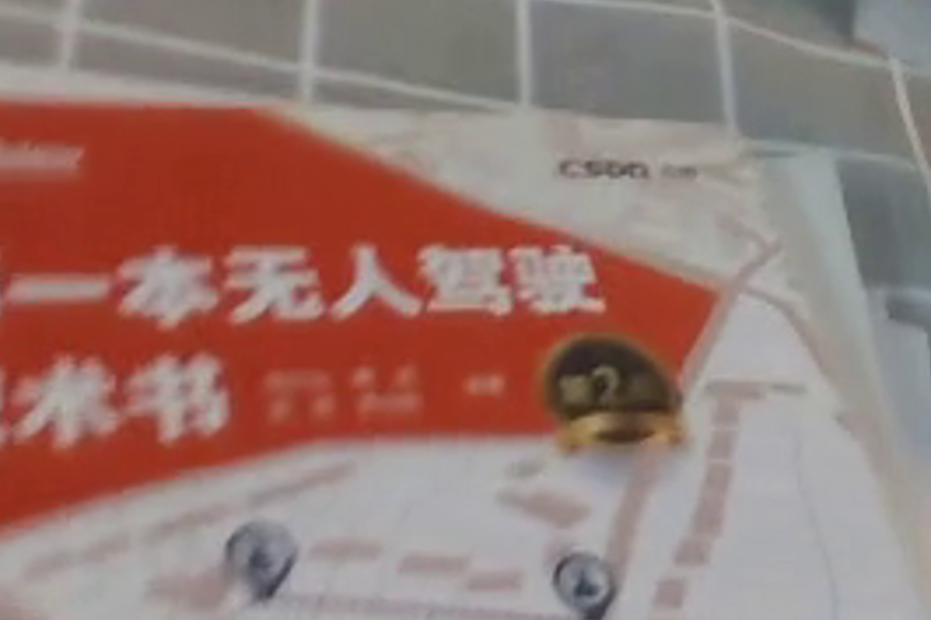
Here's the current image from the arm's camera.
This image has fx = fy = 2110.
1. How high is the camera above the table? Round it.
About 0.32 m.
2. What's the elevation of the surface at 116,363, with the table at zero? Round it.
About 0.03 m.
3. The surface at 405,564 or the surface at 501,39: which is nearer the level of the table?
The surface at 501,39.
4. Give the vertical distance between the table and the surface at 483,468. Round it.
About 0.03 m.
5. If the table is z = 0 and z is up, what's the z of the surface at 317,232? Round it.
About 0.03 m.
